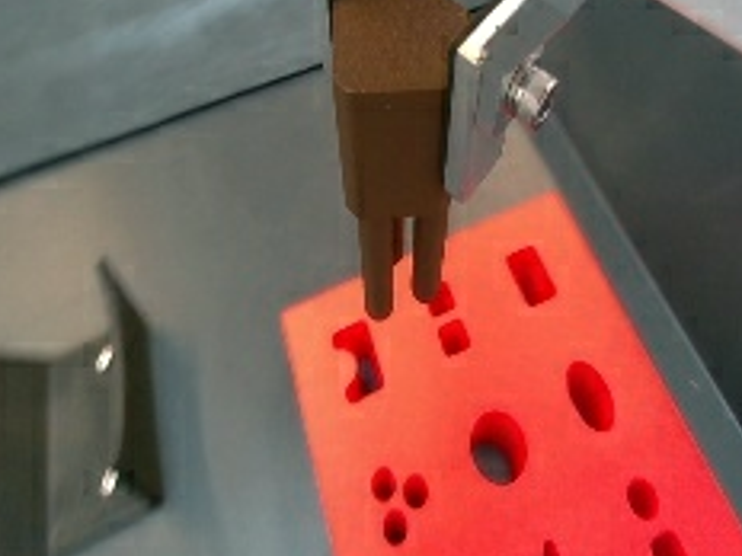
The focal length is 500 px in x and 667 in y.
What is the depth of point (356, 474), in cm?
31.1
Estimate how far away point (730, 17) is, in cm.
6.2
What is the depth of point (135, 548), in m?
0.341
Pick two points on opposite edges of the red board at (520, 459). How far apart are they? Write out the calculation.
Real span ≈ 22.6 cm
Edge pixels: (333, 542), (667, 394)
Span in the image = √((667 − 333)² + (542 − 394)²) = 365 px
